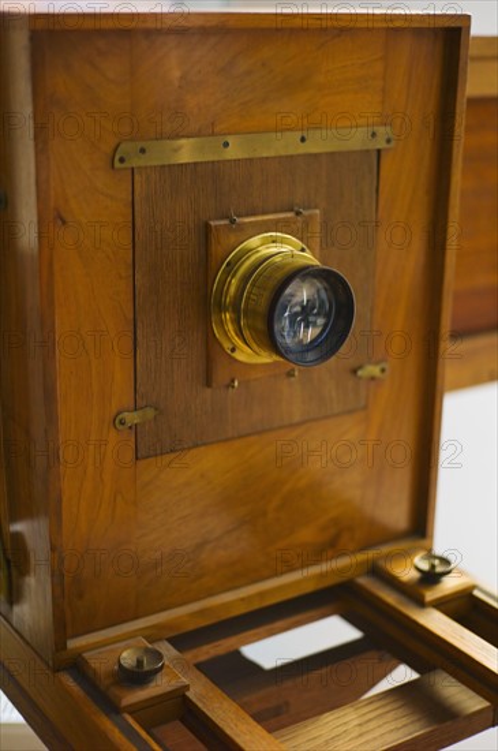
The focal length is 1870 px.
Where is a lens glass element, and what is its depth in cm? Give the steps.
Position in the image: (311, 316)
Edge pixels: (292, 362), (330, 269)
Span in the image = √((330 − 292)² + (362 − 269)²) = 100 px
True span ≈ 7.1 cm
Depth = focal length × true span ÷ span in the image = 1870 × 7.1 ÷ 100 = 132.8 cm
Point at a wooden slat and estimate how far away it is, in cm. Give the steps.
Position in the image: (239, 19)
Edge pixels: (30, 19), (468, 19)
Span in the image = 468 − 30 = 438 px
True span ≈ 29.6 cm
Depth = focal length × true span ÷ span in the image = 1870 × 29.6 ÷ 438 = 126.4 cm
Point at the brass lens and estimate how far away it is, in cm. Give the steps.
Position in the image: (280, 303)
Edge pixels: (216, 279), (349, 329)
Span in the image = √((349 − 216)² + (329 − 279)²) = 142 px
True span ≈ 10.1 cm
Depth = focal length × true span ÷ span in the image = 1870 × 10.1 ÷ 142 = 133.0 cm
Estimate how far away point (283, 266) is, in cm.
130.8
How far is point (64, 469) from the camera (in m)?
1.313
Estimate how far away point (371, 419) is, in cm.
147.5
